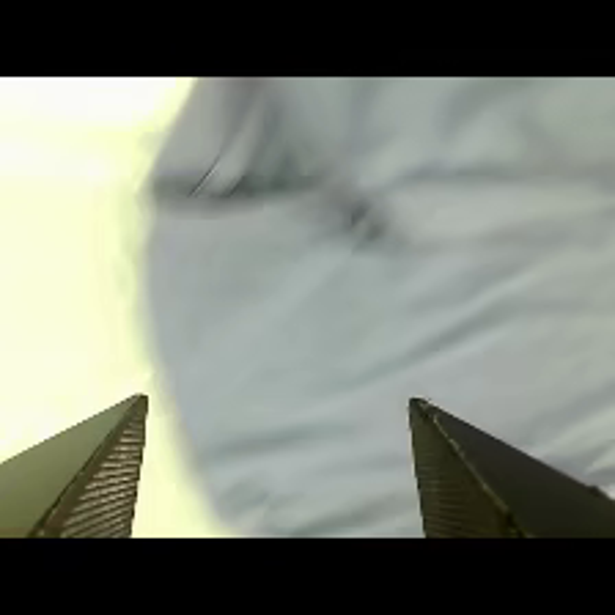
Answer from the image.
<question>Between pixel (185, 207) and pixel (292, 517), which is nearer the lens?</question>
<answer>pixel (185, 207)</answer>
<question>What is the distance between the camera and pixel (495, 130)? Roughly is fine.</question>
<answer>25 centimetres</answer>
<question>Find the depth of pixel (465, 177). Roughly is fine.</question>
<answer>26 centimetres</answer>
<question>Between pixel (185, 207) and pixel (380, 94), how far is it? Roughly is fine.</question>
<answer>8 centimetres</answer>
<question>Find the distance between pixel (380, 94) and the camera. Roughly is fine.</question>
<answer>23 centimetres</answer>
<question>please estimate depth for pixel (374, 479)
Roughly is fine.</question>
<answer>35 centimetres</answer>
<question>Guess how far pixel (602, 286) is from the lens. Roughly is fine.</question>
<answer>31 centimetres</answer>
